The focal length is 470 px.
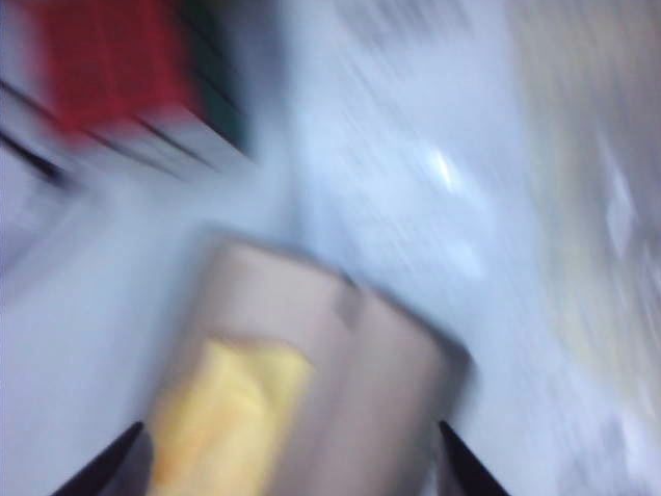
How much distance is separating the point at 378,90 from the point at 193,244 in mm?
108

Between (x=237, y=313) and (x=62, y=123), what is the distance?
4.02 inches

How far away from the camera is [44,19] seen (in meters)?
0.170

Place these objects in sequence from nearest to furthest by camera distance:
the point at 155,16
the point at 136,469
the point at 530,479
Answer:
1. the point at 136,469
2. the point at 155,16
3. the point at 530,479

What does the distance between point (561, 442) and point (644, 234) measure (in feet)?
0.286

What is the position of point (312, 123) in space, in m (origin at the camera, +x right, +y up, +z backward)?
(-0.008, 0.055, -0.207)

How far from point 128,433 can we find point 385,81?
0.163 metres

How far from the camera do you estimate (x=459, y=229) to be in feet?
0.635

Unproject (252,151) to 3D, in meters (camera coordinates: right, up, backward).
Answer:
(-0.036, 0.044, -0.215)

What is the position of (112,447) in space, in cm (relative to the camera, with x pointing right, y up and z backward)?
(-3.9, -3.6, -8.5)

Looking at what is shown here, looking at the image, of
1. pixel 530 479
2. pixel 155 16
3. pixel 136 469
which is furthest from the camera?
pixel 530 479

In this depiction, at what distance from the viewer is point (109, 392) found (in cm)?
22.8

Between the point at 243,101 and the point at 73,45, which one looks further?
the point at 243,101

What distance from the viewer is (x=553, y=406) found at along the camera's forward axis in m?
0.187

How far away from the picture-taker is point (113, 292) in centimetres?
22.8

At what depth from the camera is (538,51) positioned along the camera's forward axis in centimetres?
18.7

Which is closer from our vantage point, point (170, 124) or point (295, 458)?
point (170, 124)

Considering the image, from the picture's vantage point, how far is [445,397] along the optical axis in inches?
7.67

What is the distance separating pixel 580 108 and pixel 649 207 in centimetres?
4.6

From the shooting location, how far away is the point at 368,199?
20.1cm

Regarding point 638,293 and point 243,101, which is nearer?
point 638,293

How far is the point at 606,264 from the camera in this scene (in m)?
0.183
